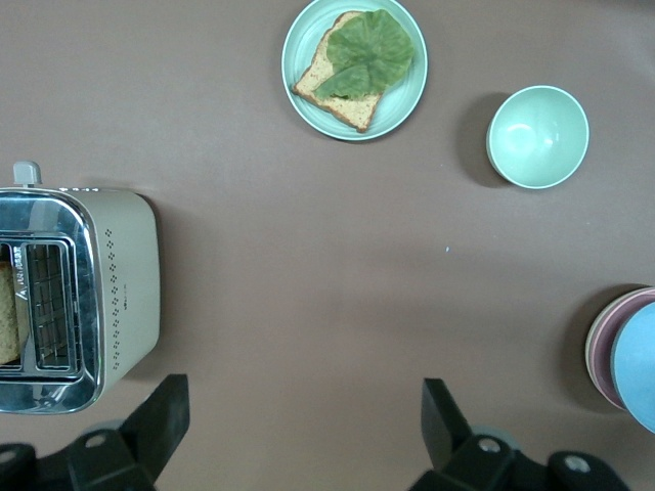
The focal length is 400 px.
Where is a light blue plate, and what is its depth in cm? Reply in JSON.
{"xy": [399, 101], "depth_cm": 56.2}
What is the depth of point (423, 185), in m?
0.586
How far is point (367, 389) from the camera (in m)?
0.626
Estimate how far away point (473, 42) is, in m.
0.560
